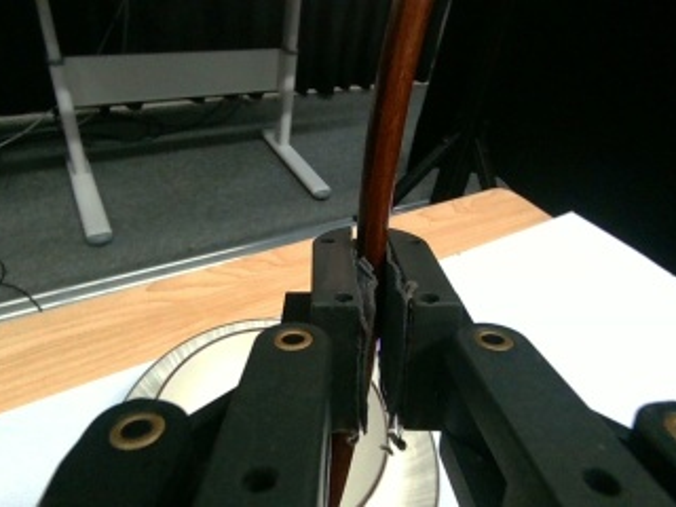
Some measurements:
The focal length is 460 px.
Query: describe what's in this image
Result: A black robot gripper is holding a thin reddish-brown rod over a round plate on a wooden table partly covered in white.
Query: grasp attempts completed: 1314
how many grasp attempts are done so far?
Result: 1314 grasp attempts have been completed.
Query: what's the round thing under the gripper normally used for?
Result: Serving food
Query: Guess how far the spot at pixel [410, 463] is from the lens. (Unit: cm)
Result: 26.3 centimeters
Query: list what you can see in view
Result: I can see a black gripper, a brown rod, a plate, a wooden table with a white covering, a grey metal stand, some cables and a grey floor.
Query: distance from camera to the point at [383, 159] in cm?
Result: 8.8 centimeters
